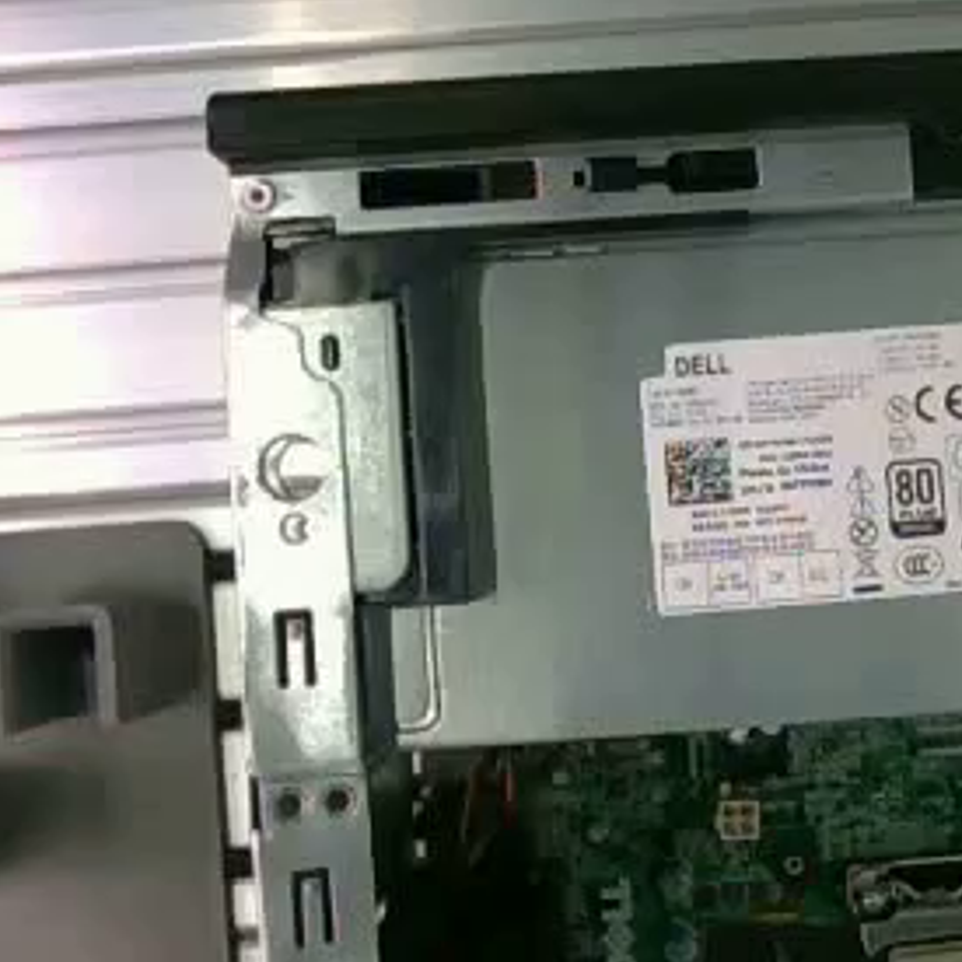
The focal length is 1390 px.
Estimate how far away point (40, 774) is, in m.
0.36
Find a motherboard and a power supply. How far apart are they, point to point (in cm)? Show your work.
Motherboard: at (939, 897), depth ≈ 35.8 cm
Power supply: at (851, 477), depth ≈ 22.1 cm
Offset in the image plane ≈ 11.7 cm
Depth offset = 35.8 - 22.1 = 13.7 cm
Distance = √(offset in the image plane² + depth offset²) = √(11.7² + 13.7²) = 18.0 cm
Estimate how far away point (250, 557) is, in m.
0.20
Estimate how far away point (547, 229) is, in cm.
21.4
